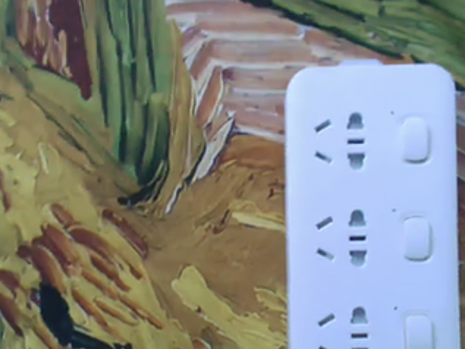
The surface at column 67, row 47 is zero millimetres above the tabletop.
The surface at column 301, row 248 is twenty-six millimetres above the tabletop.
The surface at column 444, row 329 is twenty-seven millimetres above the tabletop.
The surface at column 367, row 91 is twenty-seven millimetres above the tabletop.
